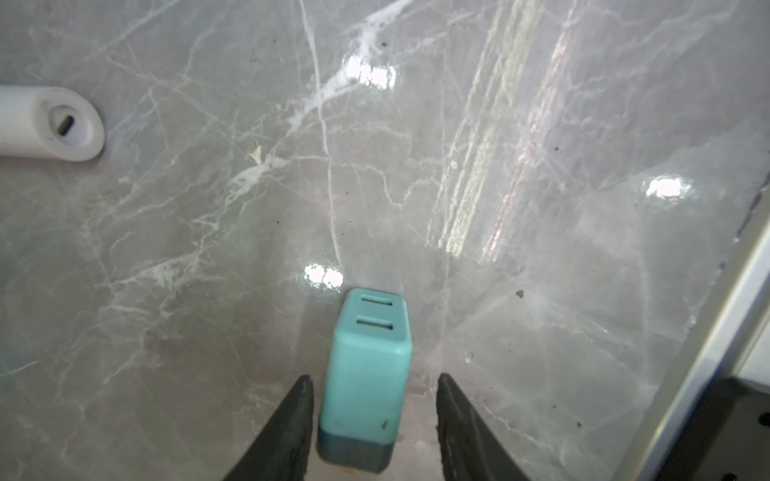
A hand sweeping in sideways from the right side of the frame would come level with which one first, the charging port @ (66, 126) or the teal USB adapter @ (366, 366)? The teal USB adapter
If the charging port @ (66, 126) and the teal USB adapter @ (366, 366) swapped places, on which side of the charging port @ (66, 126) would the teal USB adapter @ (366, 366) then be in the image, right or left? Left
